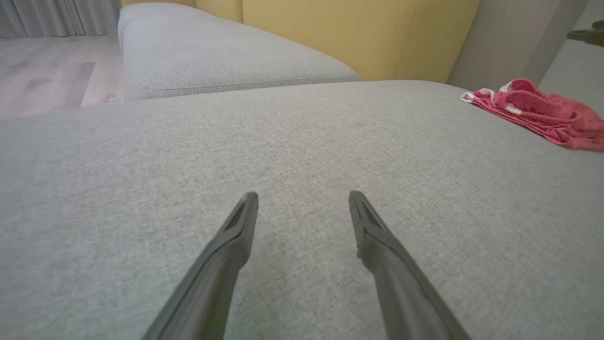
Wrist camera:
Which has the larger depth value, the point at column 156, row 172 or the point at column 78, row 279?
The point at column 156, row 172.
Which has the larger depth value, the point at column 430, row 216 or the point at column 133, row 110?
The point at column 133, row 110.
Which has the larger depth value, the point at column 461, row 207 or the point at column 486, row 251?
The point at column 461, row 207.
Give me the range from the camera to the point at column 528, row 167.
About 20.0 cm.
